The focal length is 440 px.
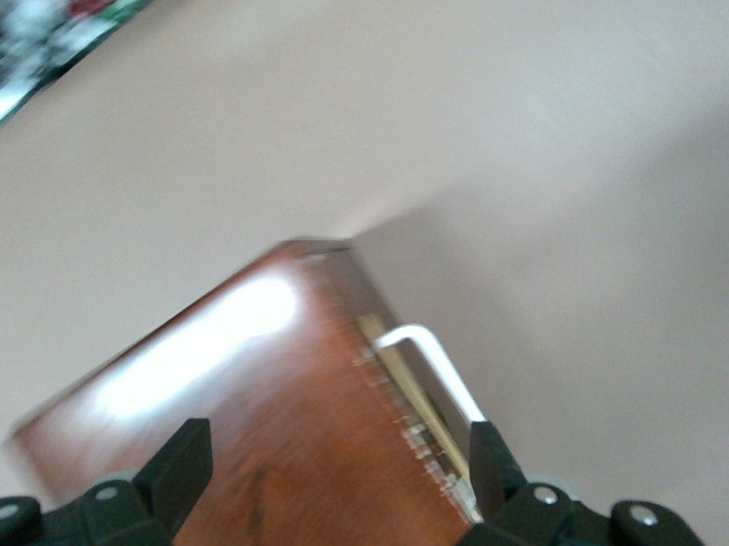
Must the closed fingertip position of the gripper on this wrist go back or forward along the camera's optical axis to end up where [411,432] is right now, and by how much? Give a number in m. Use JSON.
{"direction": "forward", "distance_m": 0.109}

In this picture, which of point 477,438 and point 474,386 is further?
point 474,386

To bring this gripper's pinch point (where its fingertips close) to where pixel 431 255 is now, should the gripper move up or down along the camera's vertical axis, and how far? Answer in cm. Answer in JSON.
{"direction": "up", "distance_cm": 8.6}

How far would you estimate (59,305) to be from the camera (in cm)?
54.2

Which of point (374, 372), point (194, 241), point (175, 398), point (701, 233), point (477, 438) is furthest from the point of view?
point (194, 241)

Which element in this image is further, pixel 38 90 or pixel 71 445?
pixel 38 90

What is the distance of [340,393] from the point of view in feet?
0.908

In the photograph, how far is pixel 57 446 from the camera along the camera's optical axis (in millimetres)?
312

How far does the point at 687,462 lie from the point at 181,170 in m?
0.630

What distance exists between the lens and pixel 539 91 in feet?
1.453

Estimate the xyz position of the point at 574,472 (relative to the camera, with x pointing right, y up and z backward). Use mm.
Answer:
(222, -209, -470)

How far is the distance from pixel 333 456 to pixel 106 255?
40.7 cm

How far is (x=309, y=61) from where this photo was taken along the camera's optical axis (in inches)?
18.62

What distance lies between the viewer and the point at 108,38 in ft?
1.650

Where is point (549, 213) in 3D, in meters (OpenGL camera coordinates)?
(0.186, 0.067, -0.452)

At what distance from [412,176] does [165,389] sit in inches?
12.25

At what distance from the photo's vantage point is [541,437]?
0.472 m

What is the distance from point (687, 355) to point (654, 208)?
0.503 ft

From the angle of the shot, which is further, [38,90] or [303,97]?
[38,90]

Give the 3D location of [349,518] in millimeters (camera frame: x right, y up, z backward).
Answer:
(-12, -155, -284)

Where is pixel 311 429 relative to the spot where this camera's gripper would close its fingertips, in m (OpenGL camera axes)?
(-0.026, -0.035, -0.118)

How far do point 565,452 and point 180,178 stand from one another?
52.4 cm

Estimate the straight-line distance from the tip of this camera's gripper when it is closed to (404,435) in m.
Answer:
0.119

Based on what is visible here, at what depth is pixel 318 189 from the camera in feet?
1.586

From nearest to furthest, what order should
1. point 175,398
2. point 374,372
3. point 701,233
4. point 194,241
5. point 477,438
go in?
1. point 477,438
2. point 374,372
3. point 175,398
4. point 701,233
5. point 194,241

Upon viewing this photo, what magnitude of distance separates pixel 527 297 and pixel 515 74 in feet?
0.750

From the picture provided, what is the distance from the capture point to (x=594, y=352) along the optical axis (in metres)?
0.457
